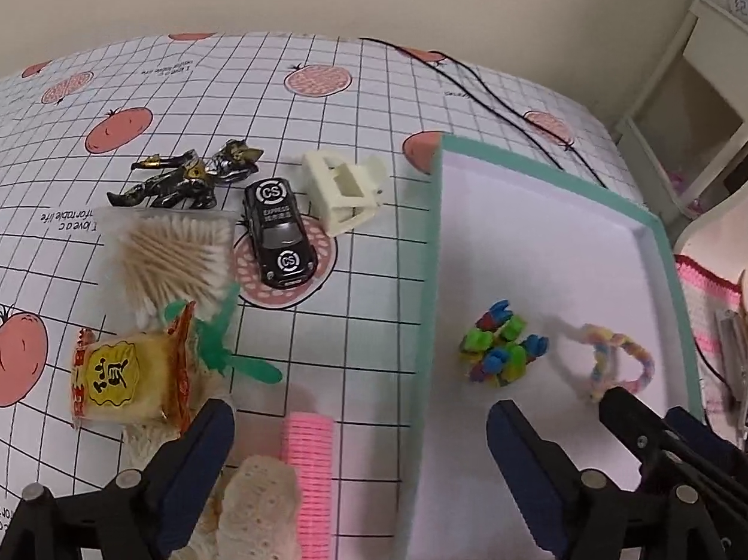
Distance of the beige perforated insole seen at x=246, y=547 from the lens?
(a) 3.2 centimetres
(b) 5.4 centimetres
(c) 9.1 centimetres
c
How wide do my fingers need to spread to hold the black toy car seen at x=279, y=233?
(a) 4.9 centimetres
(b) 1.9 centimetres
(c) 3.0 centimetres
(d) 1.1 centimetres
c
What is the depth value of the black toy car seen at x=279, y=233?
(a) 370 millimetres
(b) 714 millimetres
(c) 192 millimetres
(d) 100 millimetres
c
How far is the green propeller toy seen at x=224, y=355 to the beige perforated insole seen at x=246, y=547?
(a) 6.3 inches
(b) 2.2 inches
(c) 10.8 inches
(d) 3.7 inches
d
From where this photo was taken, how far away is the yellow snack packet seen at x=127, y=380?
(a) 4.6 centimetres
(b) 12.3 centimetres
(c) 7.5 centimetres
b
